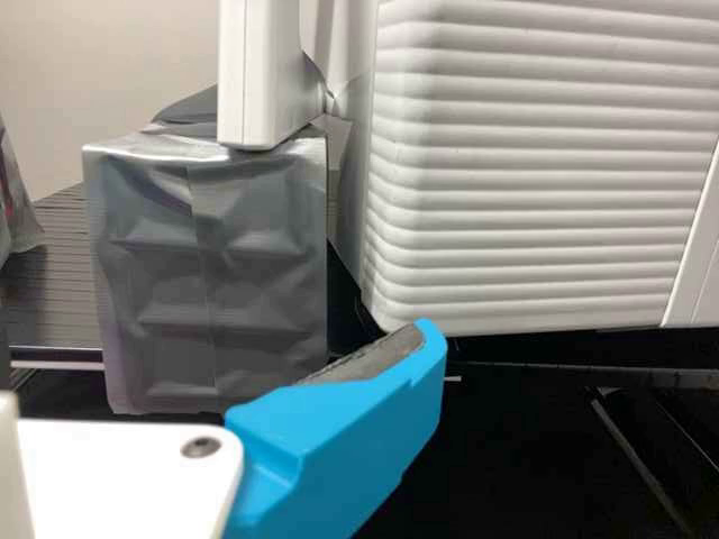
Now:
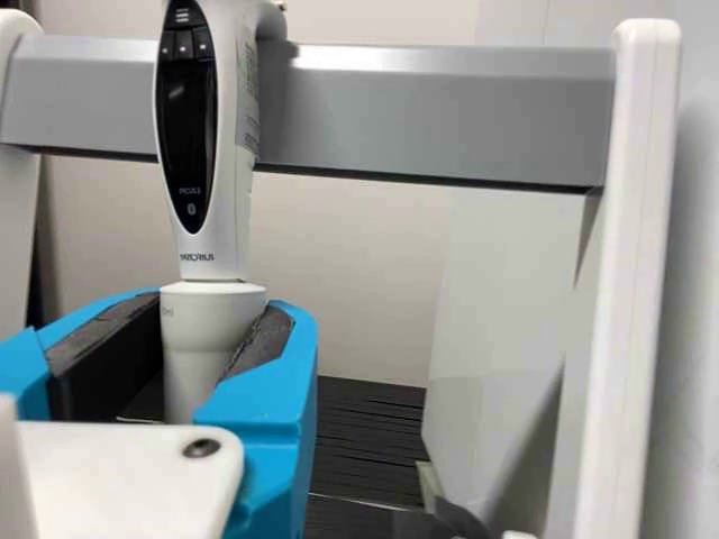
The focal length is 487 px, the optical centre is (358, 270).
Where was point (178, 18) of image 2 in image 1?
out of view
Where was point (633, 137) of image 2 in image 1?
out of view
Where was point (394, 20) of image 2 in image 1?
out of view
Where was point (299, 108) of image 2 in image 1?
out of view
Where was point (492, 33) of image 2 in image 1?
out of view
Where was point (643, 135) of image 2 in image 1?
out of view
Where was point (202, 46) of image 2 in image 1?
out of view
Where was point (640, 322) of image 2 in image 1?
out of view
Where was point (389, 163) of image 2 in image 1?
out of view
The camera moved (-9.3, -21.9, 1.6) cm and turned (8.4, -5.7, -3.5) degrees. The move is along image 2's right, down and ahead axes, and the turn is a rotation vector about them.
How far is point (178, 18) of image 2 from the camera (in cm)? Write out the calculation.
In image 1: out of view, so can't triangulate
Estimated depth ≈ 11.8 cm
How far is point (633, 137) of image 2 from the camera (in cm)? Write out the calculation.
In image 1: out of view, so can't triangulate
Estimated depth ≈ 16.5 cm
